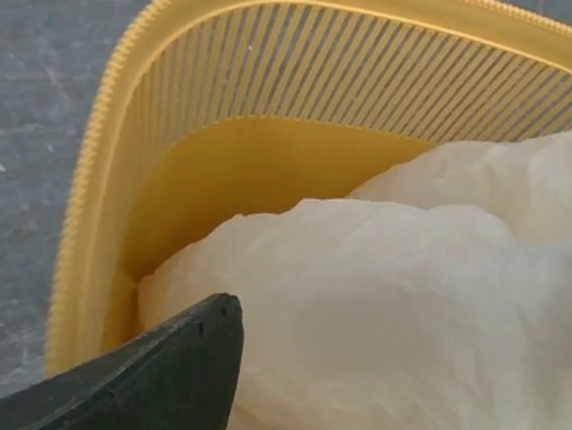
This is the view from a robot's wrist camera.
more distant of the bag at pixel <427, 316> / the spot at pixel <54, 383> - The bag at pixel <427, 316>.
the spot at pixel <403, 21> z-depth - 27.0 cm.
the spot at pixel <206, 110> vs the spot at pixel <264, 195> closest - The spot at pixel <206, 110>.
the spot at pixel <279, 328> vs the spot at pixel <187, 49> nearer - The spot at pixel <279, 328>.
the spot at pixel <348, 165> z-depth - 36.8 cm.
